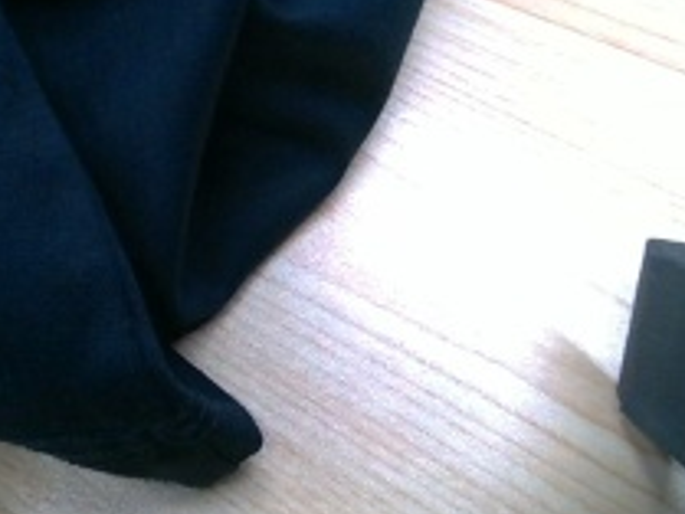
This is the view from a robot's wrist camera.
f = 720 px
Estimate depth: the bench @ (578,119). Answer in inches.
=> Roughly 5.0 inches
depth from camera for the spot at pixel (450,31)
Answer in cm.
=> Roughly 13.2 centimeters
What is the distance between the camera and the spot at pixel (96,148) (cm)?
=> Roughly 6.8 centimeters
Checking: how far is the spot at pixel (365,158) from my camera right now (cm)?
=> Roughly 11.8 centimeters
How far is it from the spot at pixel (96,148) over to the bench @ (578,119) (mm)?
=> Roughly 87 millimeters
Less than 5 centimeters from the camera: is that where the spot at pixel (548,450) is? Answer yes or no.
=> No
